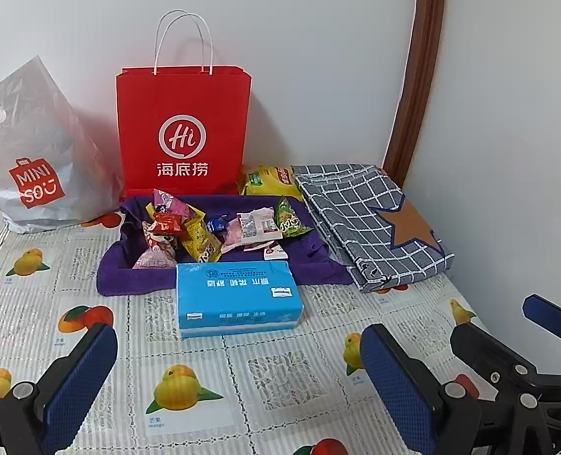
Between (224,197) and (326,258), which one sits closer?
(326,258)

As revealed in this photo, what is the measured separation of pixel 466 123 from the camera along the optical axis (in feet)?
1.963

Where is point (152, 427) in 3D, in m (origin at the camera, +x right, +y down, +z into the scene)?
(-0.129, 0.213, 0.250)

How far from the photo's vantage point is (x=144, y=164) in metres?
0.510

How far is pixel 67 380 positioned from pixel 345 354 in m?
0.380

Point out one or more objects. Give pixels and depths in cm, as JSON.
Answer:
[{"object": "grey plastic bag", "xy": [35, 154], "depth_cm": 35.9}, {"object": "folded checked cloth", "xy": [373, 224], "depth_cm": 62.4}, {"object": "yellow snack bag", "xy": [268, 182], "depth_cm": 64.6}, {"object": "blue tissue pack", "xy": [237, 297], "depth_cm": 35.8}, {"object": "purple cloth", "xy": [322, 263], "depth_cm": 47.5}, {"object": "red paper bag", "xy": [184, 135], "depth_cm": 50.1}]

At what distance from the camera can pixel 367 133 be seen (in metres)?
0.779

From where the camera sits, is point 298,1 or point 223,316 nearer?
point 223,316

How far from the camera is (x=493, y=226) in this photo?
1.838ft

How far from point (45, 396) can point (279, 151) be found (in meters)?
0.709

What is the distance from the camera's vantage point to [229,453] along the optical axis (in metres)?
0.249

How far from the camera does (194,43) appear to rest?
1.682 feet

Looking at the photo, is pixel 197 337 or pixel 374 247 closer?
pixel 197 337

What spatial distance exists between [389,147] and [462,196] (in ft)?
0.870

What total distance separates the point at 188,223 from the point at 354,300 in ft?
0.942

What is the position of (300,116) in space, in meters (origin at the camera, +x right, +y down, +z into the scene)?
(0.053, -0.261, 0.690)

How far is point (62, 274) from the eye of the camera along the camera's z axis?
38.6 centimetres

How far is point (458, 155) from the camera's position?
2.096ft
